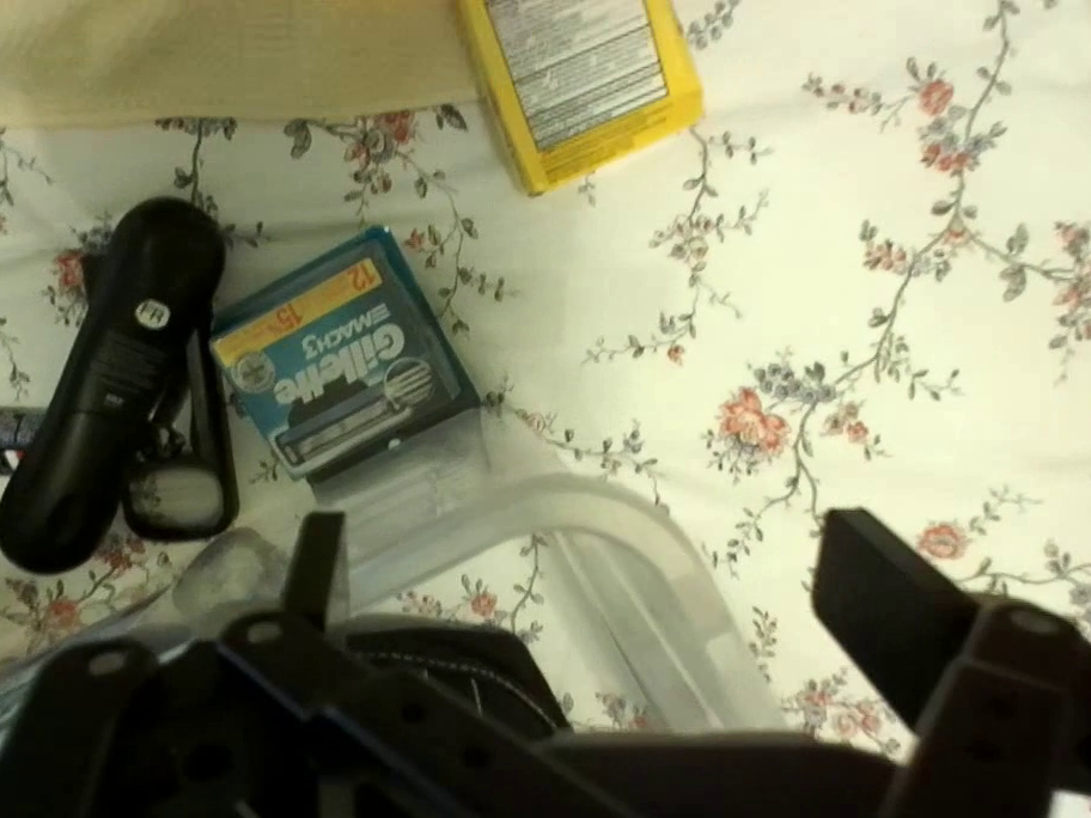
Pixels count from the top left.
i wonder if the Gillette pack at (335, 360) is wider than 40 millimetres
Yes.
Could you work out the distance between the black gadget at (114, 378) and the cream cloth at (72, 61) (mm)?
141 millimetres.
